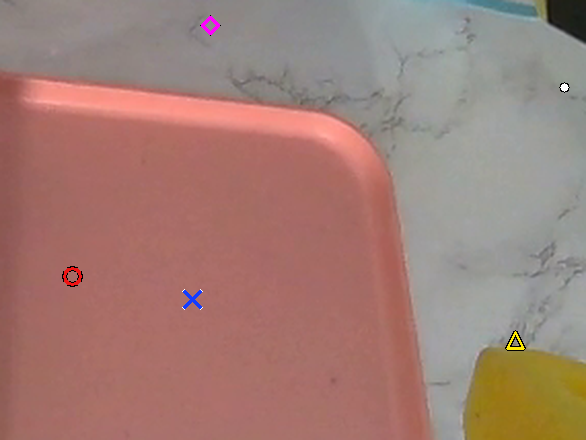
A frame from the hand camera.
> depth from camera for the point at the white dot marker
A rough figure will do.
442 mm.
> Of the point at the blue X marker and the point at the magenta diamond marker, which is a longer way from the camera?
The point at the magenta diamond marker.
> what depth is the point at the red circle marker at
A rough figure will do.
293 mm.
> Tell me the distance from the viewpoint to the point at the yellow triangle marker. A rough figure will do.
372 mm.
